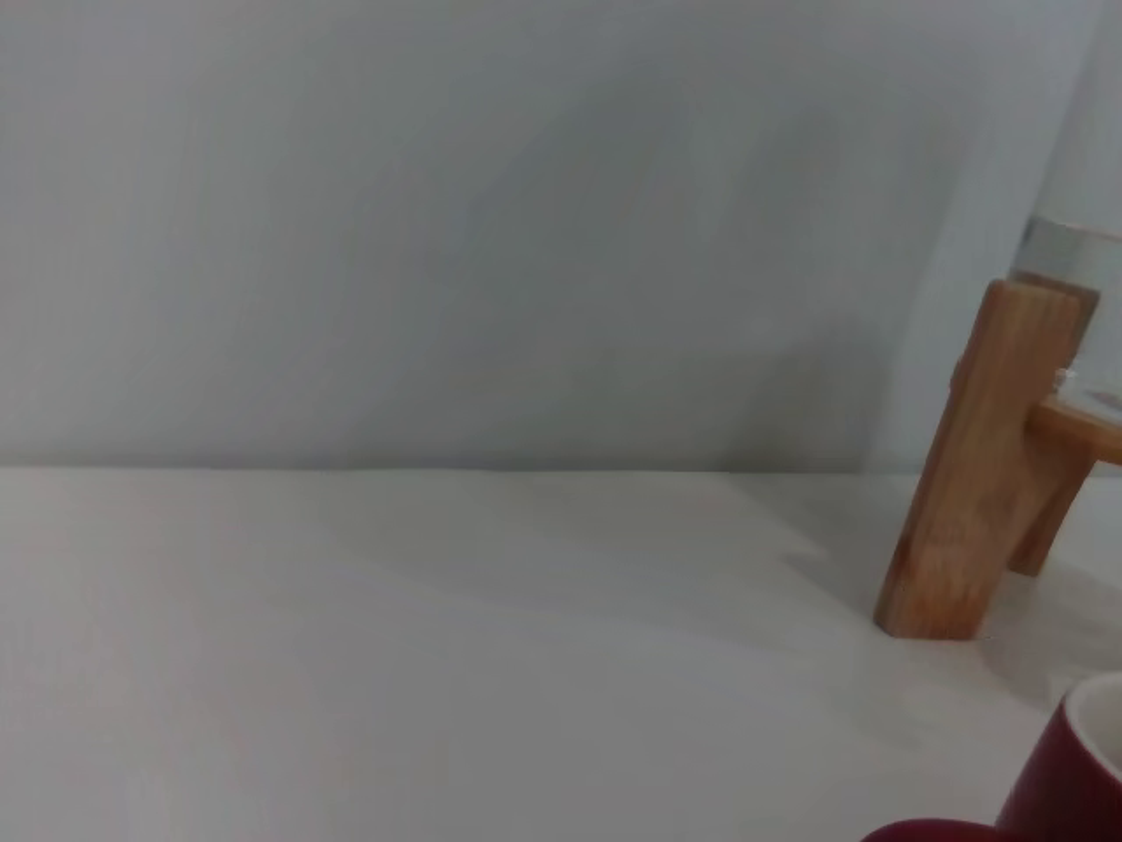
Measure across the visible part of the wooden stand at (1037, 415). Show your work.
Actual span ~ 14.2 cm
Opposite edges: (962, 640), (1080, 289)
Apparent span = sqrt((1080 - 962)**2 + (640 - 289)**2) = 370 px
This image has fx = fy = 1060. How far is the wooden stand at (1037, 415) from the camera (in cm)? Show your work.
Distance from the camera = focal length * actual span / apparent span = 1060 * 14.2 / 370 = 40.7 cm
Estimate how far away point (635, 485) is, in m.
0.52
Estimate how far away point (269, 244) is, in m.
0.41
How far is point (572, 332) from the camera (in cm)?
49.9
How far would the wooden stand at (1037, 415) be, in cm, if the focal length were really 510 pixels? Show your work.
Distance from the camera = focal length * actual span / apparent span = 510 * 14.2 / 370 = 19.6 cm
